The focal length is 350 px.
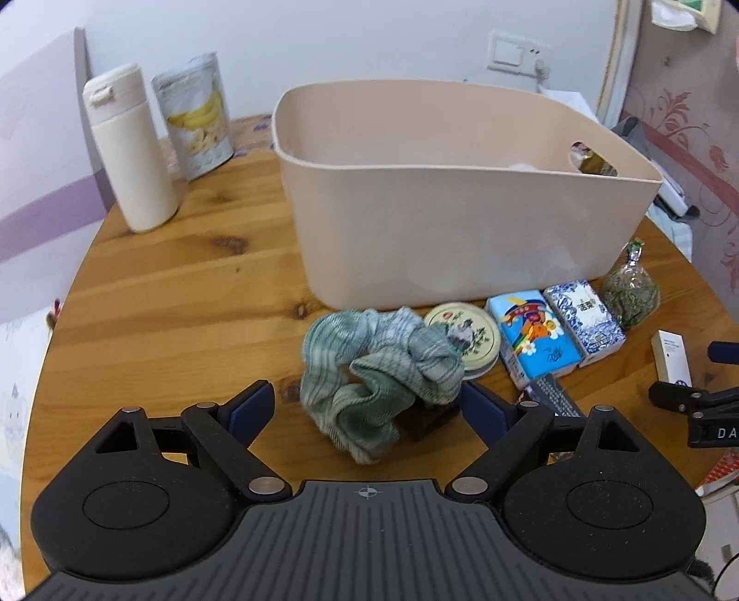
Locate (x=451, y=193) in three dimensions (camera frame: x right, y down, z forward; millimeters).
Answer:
(40, -53, 158)

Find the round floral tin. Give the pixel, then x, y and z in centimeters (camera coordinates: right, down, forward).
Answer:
[462, 335], at (5.8, 2.0, 20.7)

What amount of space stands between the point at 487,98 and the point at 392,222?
249 millimetres

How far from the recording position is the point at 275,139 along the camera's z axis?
0.559 ft

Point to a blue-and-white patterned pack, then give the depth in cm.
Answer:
(584,324), 21.2 cm

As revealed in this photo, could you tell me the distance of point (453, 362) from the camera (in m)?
0.147

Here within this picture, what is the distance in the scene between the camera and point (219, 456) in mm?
69

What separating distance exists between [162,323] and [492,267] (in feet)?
0.800

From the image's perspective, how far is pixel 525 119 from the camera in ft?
1.051

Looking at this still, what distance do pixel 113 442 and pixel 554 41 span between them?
3.075 ft

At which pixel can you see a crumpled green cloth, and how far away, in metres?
(379,370), 0.140 metres

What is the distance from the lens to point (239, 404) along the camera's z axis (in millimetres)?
111

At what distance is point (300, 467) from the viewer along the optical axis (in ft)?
0.563

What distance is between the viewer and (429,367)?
145mm

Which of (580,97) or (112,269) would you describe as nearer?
(112,269)

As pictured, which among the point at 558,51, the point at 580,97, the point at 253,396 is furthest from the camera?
the point at 558,51

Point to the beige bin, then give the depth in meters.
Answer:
(462,217), 0.173 meters

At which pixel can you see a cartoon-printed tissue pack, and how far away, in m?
[536, 342], 0.201 m

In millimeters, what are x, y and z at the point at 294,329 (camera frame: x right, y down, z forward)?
(-50, 18, 234)

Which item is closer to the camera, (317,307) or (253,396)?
(253,396)

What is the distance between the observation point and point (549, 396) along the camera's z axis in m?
0.174

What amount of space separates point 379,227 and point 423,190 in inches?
1.19
